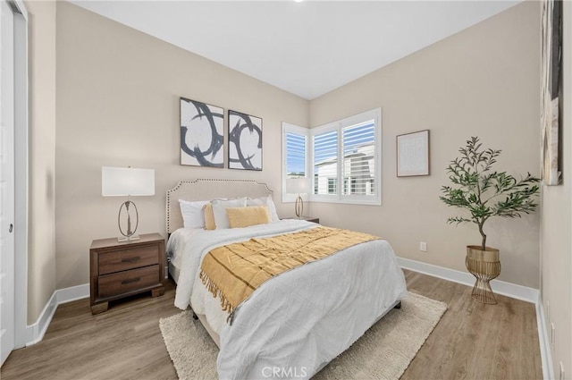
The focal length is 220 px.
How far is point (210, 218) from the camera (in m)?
2.902
